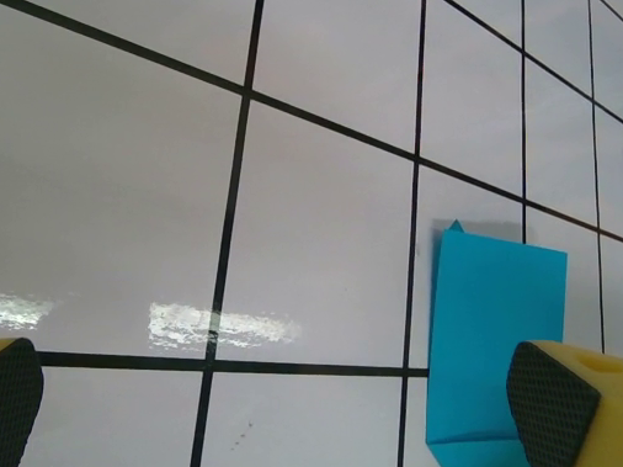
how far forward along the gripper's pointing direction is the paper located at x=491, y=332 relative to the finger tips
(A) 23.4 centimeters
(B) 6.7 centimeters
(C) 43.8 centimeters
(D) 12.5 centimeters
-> D
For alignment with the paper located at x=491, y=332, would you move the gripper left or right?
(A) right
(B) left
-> A
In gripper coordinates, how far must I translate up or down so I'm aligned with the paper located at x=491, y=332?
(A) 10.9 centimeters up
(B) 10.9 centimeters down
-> B
